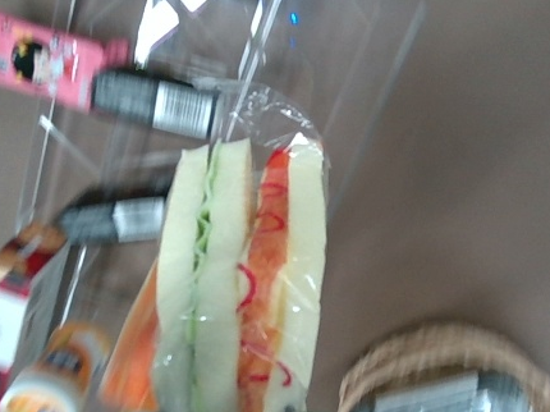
Between the sandwich at [243, 309] and the spot at [393, 42], which is further from where the shot was taken? Return JSON. -> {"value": "spot at [393, 42]"}
Between the spot at [70, 300] and the spot at [470, 45], which is further from where the shot was taken? Return JSON. -> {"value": "spot at [70, 300]"}
Between the spot at [274, 360] and the spot at [361, 88], which is further from where the shot was taken? Return JSON. -> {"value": "spot at [361, 88]"}
